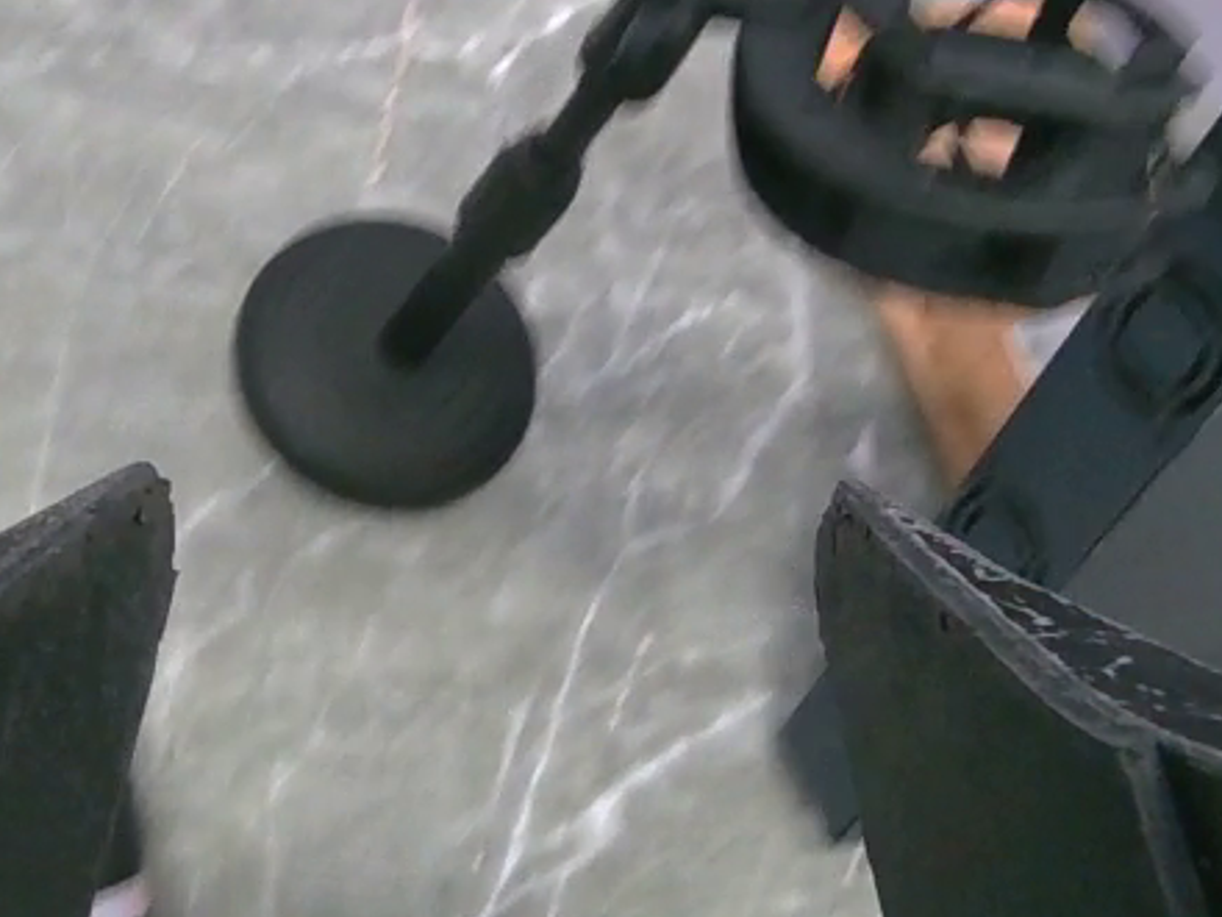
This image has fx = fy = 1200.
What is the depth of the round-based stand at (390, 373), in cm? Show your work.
True span: about 10.7 cm
Edge pixels: (267, 268), (502, 468)
Span in the image = sqrt((502 - 267)^2 + (468 - 268)^2) = 309 px
Depth = focal length * true span / span in the image = 1200 * 10.7 / 309 = 41.6 cm
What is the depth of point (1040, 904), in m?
0.083
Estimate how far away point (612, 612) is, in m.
0.434
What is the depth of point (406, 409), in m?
0.412
